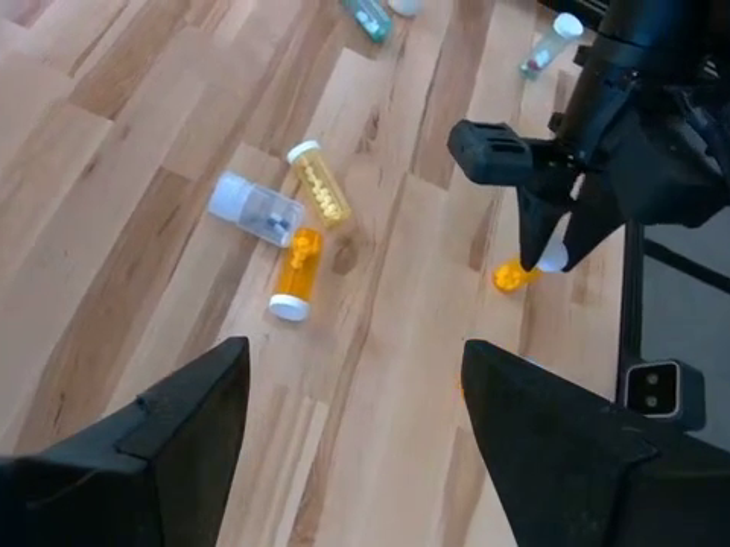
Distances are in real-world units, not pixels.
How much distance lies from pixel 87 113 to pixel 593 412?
0.385 metres

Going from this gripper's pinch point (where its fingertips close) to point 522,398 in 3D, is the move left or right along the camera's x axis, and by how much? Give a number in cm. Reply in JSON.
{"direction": "right", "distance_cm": 2.6}

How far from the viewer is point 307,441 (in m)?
0.326

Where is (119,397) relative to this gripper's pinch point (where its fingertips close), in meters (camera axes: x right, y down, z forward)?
(-0.153, 0.057, 0.182)

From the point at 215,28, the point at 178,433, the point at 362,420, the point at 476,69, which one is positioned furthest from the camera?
the point at 476,69

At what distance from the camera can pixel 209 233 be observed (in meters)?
0.346

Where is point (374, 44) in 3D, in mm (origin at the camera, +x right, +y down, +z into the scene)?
(9, -216, 467)

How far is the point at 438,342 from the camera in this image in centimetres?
38.1

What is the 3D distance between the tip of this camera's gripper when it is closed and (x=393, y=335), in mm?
262

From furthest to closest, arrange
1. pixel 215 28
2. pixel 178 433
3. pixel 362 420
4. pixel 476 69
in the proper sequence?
pixel 476 69, pixel 215 28, pixel 362 420, pixel 178 433

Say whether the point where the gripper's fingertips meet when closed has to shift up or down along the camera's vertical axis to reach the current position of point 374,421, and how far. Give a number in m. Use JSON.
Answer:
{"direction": "down", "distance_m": 0.084}

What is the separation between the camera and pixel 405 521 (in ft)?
1.086

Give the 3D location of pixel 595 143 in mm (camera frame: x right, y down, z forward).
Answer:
(138, -78, 309)

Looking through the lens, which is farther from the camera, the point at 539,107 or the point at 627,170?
the point at 539,107

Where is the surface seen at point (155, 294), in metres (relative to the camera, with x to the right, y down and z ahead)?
(-0.140, 0.014, 0.319)

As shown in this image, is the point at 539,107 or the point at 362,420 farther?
the point at 539,107

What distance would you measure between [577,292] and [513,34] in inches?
11.44

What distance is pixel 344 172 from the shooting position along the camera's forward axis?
40.5 centimetres

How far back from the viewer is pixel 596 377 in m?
0.420

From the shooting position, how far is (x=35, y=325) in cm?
28.8

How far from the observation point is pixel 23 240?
0.982 feet

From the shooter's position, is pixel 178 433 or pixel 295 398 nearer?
pixel 178 433

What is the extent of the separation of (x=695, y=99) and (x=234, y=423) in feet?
1.015

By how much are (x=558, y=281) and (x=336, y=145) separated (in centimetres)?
22.4

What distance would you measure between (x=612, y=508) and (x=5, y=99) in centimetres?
41.6

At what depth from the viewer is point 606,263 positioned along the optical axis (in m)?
0.468

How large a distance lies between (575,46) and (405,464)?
1.623 ft
